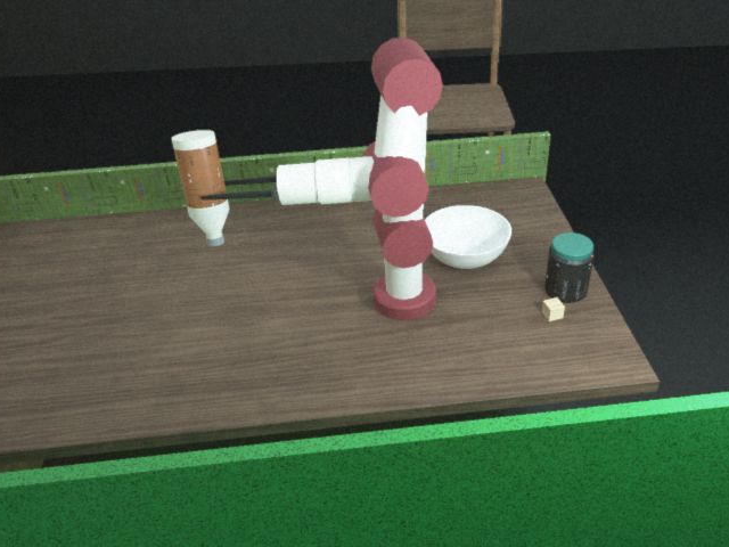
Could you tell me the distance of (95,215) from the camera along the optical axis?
173.9 centimetres

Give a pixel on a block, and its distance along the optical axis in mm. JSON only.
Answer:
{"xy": [553, 309], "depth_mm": 1301}

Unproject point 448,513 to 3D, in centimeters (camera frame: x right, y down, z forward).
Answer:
(10.4, 29.7, 84.0)

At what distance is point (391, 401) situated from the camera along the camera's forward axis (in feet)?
3.878

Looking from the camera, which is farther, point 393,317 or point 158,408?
point 393,317

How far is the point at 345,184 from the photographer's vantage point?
1.119m

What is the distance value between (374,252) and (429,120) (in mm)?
1257

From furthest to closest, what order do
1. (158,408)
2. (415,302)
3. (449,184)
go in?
(449,184)
(415,302)
(158,408)

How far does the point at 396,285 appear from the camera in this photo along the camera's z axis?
4.360ft

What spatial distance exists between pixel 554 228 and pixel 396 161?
2.051 feet

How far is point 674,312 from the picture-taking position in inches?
92.66

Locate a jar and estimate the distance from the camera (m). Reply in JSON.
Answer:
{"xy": [568, 267], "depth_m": 1.300}

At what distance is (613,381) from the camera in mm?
1184

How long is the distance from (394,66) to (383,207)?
0.729ft

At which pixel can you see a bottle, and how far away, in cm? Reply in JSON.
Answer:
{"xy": [202, 181], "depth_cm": 113.6}

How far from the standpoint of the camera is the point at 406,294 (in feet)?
4.393

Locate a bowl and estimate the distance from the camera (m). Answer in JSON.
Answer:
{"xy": [467, 235], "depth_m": 1.545}

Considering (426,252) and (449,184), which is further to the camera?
(449,184)

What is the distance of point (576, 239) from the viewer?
1325 millimetres

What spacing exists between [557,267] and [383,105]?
18.96 inches

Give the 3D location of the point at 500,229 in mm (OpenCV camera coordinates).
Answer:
(301, -97, 1497)
